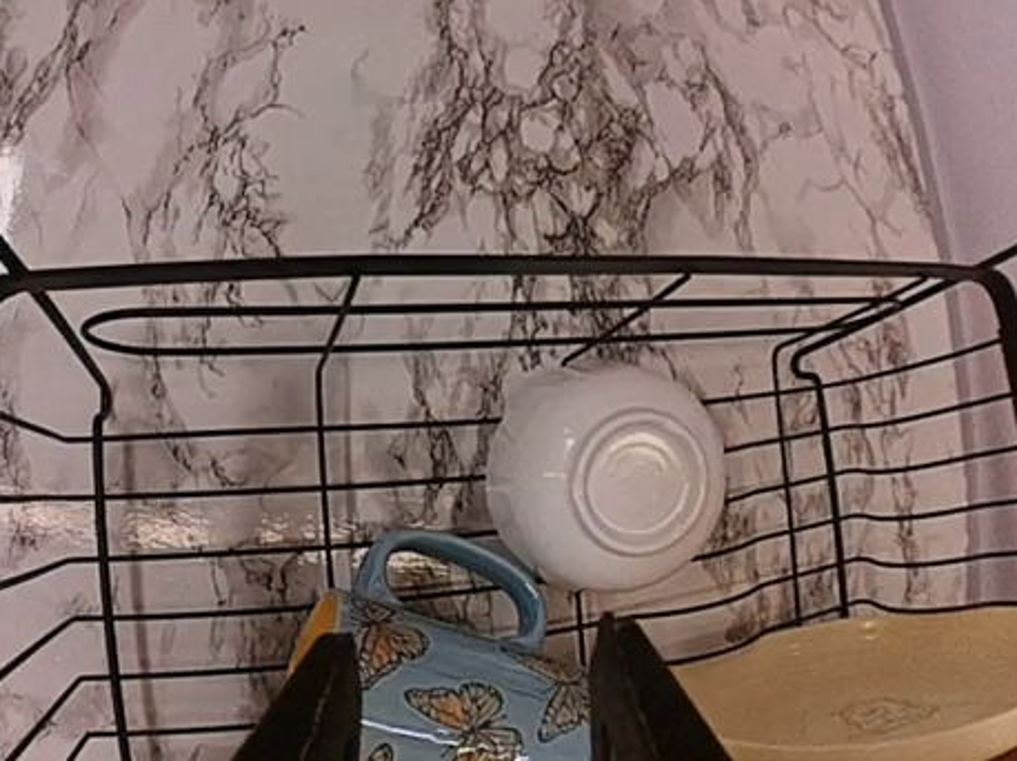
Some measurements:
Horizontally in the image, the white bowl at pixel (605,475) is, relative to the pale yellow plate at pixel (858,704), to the left.
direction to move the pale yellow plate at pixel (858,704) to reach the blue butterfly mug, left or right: left
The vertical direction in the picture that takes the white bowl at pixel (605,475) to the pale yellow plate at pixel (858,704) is down.
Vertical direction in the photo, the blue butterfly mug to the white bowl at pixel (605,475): up.
